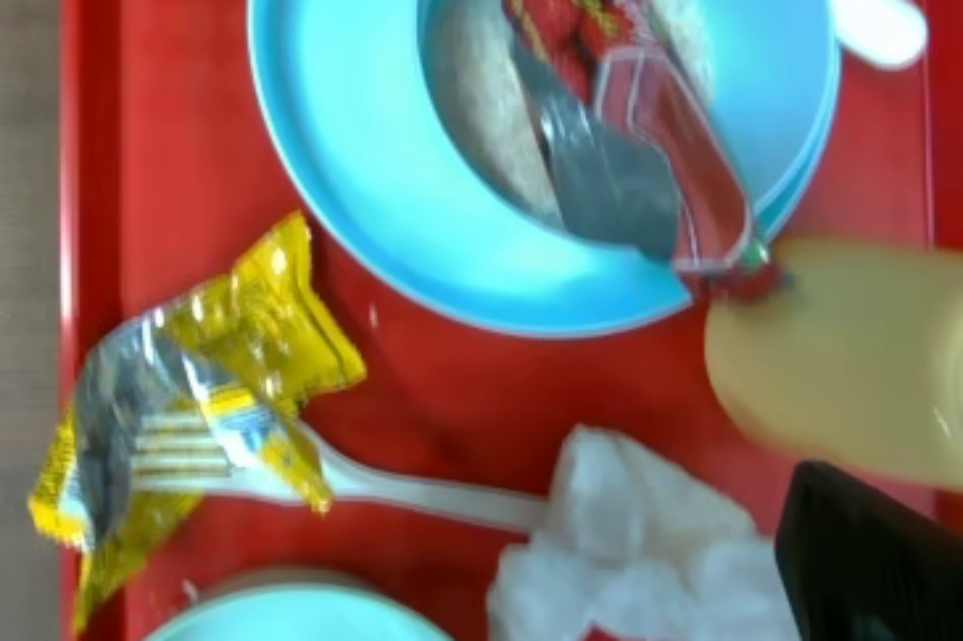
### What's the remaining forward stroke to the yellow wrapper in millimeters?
~116 millimeters

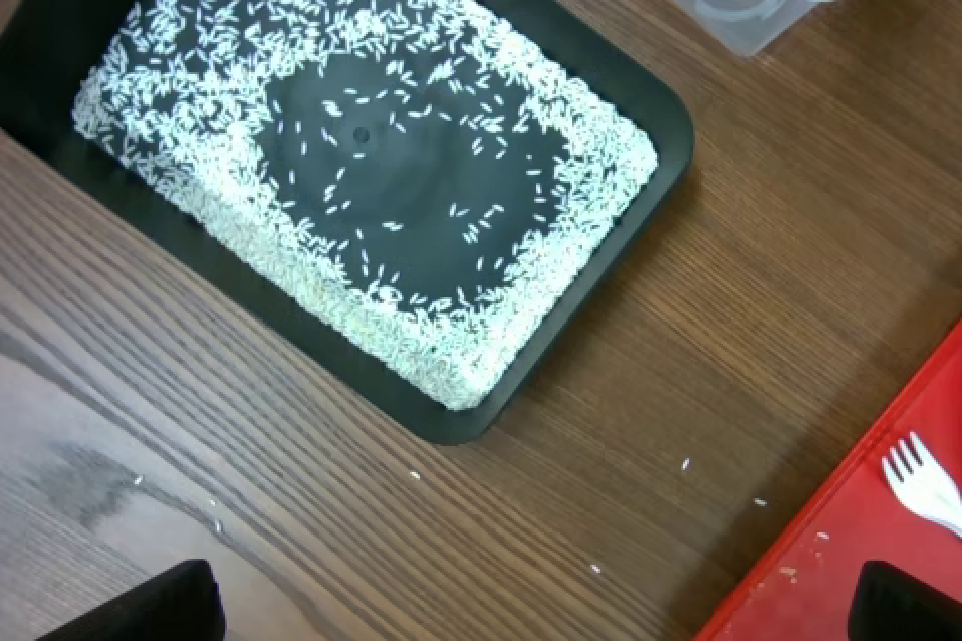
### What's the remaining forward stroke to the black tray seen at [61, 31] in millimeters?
~261 millimeters

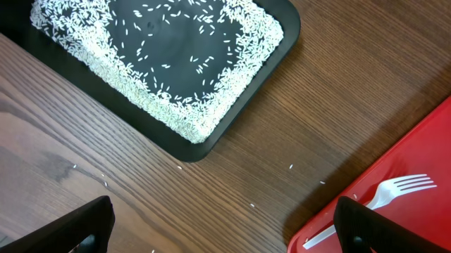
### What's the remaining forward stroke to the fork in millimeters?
~138 millimeters

